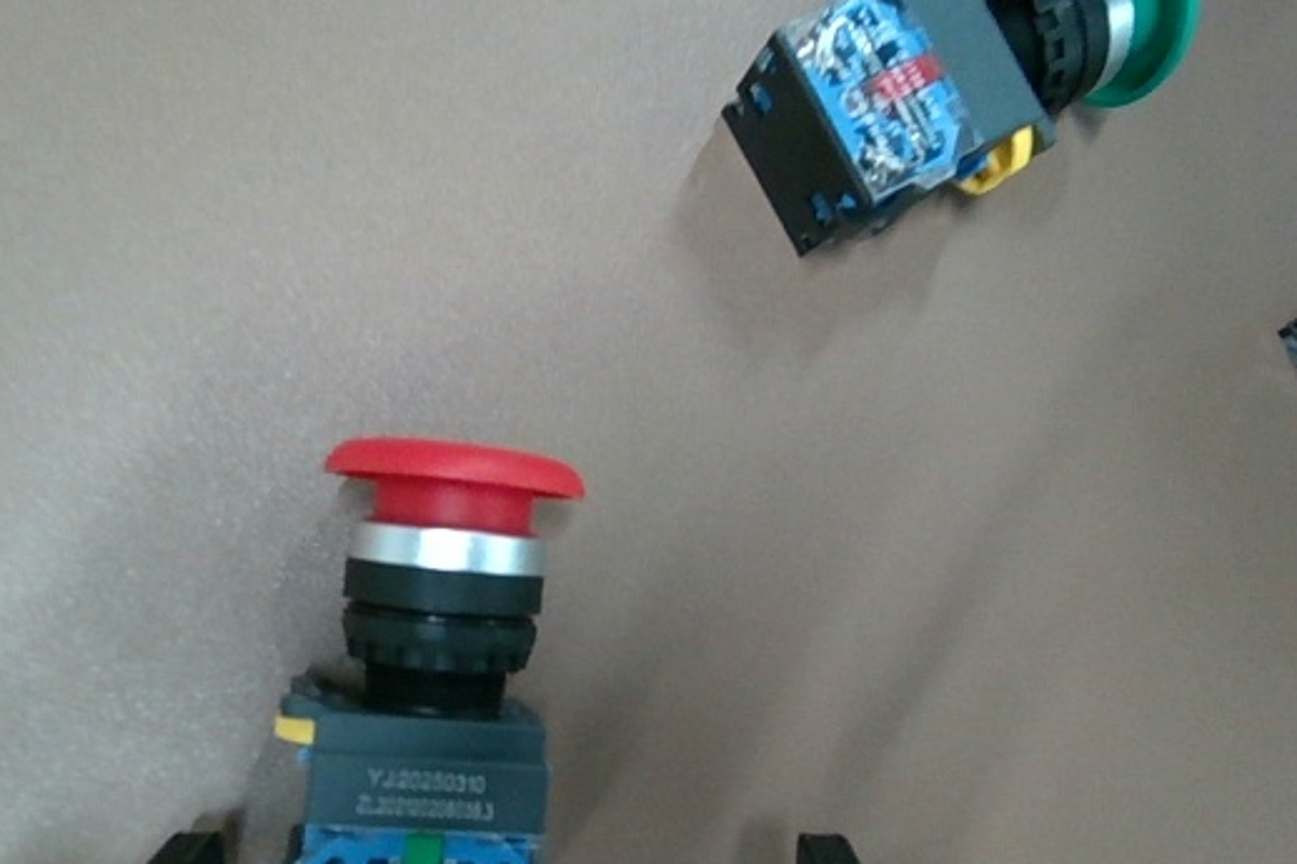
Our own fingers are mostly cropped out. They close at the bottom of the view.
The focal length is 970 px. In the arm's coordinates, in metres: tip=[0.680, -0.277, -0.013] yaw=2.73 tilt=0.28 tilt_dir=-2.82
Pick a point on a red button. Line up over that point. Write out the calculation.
Red button: at (419, 730)
Spot straight below the gripper: (512, 856)
Error right in the image ≈ -0.016 m
Error up in the image ≈ 0.025 m
Image right, in the arm's axes = (cos(yaw), sin(yaw)) = (cos(2.73), sin(2.73)) = (-0.916, 0.400)
Image up, in the arm's axes = (-sin(yaw), cos(yaw)) = (-0.400, -0.916)
Move = error right × image right + error up × image up = -0.016 × (-0.916, 0.400) + 0.025 × (-0.400, -0.916) = (0.005, -0.029) m
Target = tip + move = (0.680, -0.277) + (0.005, -0.029) = (0.685, -0.306) m
Length of the move = √(0.005² + (-0.029)²) = 0.029 m
Lined up to begin with (within 0.02 m)? 0.029 ≥ 0.02, so no
